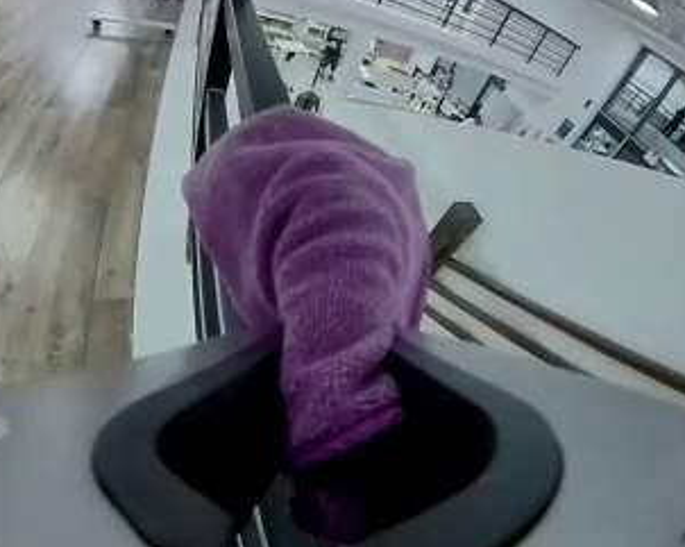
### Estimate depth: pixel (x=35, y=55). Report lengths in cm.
It's 111.9 cm away.

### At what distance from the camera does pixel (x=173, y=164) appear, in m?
Its depth is about 0.997 m.

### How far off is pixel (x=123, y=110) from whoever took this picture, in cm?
The depth is 117.8 cm.

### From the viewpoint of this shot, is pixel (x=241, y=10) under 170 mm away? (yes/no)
no

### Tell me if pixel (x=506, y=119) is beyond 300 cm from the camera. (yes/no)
yes

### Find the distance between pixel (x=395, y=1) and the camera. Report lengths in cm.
385.7 cm or so.

